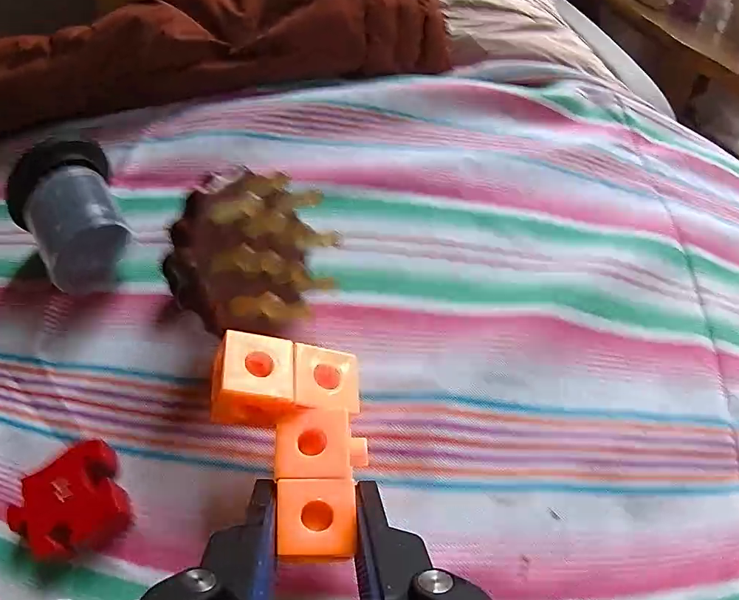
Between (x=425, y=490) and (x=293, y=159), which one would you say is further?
(x=293, y=159)

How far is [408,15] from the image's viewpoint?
290 millimetres

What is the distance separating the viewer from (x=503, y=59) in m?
0.330

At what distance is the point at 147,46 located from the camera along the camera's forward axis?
0.242m

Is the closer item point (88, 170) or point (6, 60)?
point (88, 170)

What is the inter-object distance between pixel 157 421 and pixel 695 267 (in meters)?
0.279

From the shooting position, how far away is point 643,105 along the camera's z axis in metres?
0.304

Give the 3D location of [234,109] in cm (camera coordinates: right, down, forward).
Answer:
(-7.9, -12.0, 25.5)

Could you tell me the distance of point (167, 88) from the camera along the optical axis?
0.263 m

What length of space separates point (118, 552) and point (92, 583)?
0.61 inches

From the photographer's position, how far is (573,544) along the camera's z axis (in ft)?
0.415

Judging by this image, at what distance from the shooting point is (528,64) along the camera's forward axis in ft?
1.051

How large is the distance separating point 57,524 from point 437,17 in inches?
15.41

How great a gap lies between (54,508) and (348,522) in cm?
9.7

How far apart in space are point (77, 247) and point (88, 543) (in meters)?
0.116

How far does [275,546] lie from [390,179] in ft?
0.593

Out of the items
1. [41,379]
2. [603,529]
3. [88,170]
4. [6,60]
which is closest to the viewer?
[603,529]

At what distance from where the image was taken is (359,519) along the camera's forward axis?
0.096 m

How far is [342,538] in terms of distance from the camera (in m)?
0.096

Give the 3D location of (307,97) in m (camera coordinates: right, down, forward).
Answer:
(-0.034, -0.124, 0.256)

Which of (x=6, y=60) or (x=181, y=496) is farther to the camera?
(x=6, y=60)

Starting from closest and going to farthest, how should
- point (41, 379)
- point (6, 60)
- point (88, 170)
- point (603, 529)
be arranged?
point (603, 529) → point (41, 379) → point (88, 170) → point (6, 60)

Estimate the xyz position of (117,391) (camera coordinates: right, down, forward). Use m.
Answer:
(-0.096, 0.033, 0.151)
